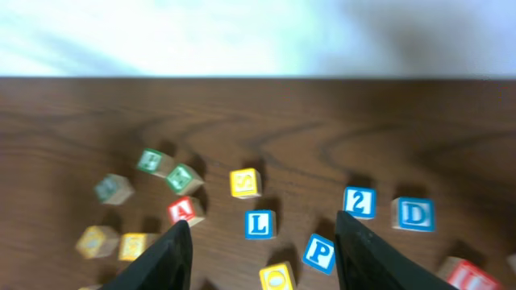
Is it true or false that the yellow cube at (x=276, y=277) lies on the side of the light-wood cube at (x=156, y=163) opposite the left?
True

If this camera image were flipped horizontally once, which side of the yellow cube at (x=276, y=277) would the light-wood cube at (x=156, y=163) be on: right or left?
Right

